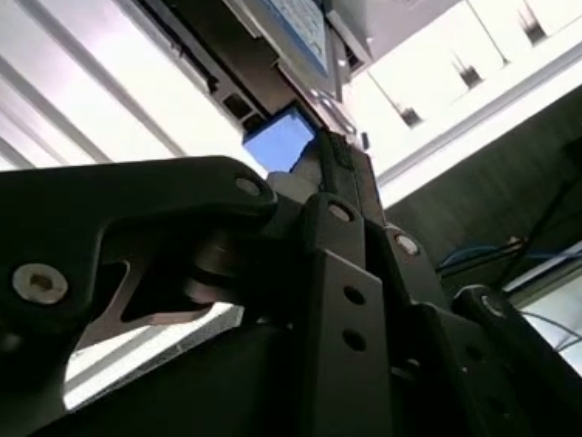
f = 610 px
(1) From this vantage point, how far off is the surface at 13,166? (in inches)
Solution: Depth: 14.6 inches.
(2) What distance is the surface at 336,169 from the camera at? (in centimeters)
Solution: Somewhere near 14.5 centimeters.
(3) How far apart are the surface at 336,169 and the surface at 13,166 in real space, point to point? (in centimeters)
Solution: The distance is about 28.9 centimeters.
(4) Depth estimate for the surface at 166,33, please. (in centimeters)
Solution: I'd say 17.3 centimeters.
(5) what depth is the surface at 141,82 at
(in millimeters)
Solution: I'd say 342 millimeters.
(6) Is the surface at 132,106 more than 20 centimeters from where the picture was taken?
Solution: Yes.
